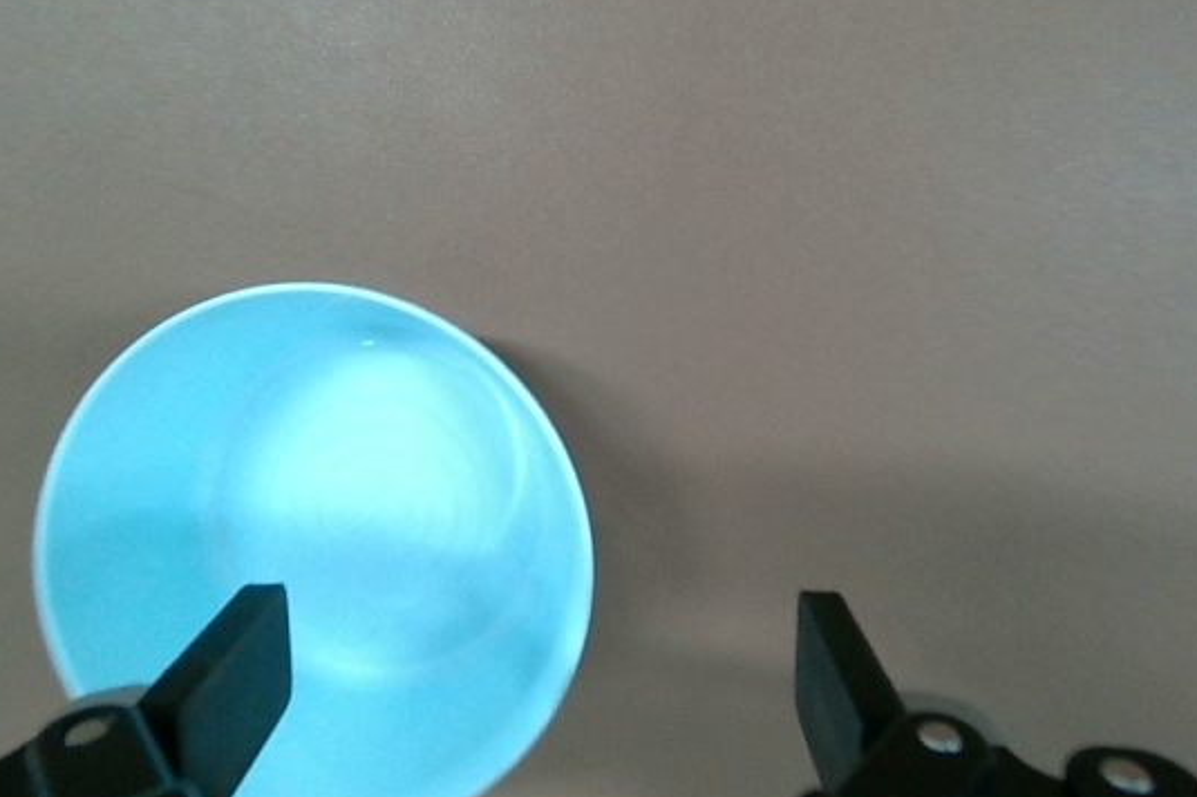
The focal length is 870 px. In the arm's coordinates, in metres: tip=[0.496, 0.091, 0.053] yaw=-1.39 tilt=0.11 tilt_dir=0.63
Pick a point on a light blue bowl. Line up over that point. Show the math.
Light blue bowl: at (321, 439)
Spot straight below the gripper: (560, 578)
Offset right in the image ≈ -0.064 m
Offset up in the image ≈ 0.023 m
Image right, in the arm's axes = (cos(yaw), sin(yaw)) = (cos(-1.39), sin(-1.39)) = (0.180, -0.984)
Image up, in the arm's axes = (-sin(yaw), cos(yaw)) = (0.984, 0.180)
Move = offset right · image right + offset up · image up = -0.064 · (0.180, -0.984) + 0.023 · (0.984, 0.180) = (0.011, 0.067) m
New position = tip + move = (0.496, 0.091) + (0.011, 0.067) = (0.507, 0.158) m
Distance to move = √(0.011² + 0.067²) = 0.068 m
Lined up to begin with (within 0.02 m)? 0.068 ≥ 0.02, so no
